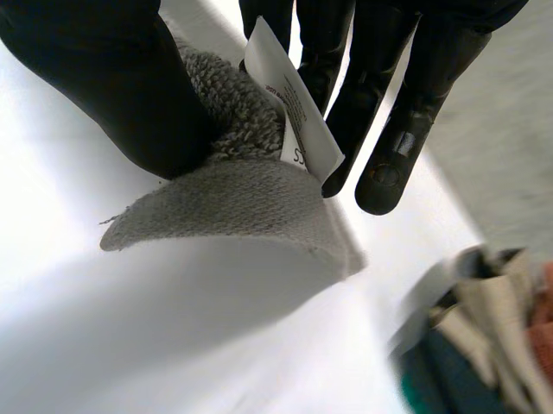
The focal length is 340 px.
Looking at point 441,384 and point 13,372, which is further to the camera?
point 441,384

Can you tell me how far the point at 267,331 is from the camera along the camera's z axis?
0.944 ft

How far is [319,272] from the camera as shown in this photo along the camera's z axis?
35.5 cm

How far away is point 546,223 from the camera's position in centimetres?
58.4

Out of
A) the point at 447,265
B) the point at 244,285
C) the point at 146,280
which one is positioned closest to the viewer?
the point at 146,280

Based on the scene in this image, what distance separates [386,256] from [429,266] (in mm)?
97

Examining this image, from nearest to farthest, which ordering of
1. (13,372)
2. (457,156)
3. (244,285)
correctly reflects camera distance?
1. (13,372)
2. (244,285)
3. (457,156)

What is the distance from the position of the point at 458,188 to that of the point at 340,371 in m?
0.502

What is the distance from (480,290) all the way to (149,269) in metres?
0.278

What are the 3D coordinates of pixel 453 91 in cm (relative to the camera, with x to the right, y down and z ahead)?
(33.8, -21.2, 63.5)

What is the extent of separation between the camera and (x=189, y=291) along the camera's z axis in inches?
10.40

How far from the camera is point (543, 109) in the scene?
55.2 centimetres

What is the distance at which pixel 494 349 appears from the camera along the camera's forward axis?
289 mm

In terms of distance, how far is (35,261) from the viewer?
0.700ft

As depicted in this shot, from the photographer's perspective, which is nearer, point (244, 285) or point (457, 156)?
point (244, 285)

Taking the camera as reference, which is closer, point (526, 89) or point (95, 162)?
point (95, 162)

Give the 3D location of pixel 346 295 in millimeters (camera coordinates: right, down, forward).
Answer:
(78, 97, 363)

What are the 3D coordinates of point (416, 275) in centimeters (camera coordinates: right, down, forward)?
(19.4, 9.7, 45.8)

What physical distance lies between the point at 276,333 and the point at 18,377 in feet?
0.585

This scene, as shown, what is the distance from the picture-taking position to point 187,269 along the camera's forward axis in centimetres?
27.2

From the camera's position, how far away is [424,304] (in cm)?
43.7

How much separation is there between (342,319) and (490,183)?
464mm

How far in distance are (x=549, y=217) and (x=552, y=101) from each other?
0.194 meters
